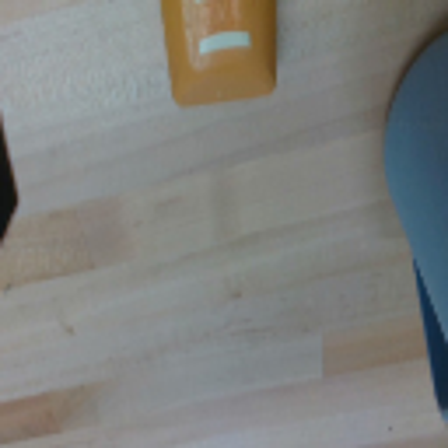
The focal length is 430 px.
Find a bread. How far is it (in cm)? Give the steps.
Pixel: (222, 50)
Opposite edges: (169, 52), (274, 52)
Span in pixels = 274 - 169 = 105 px
Actual span ≈ 4.0 cm
Depth = focal length * actual span / span in pixels = 430 * 4.0 / 105 = 16.4 cm
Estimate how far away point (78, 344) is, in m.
0.272
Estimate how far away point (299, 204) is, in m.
0.233
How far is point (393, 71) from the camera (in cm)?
20.1
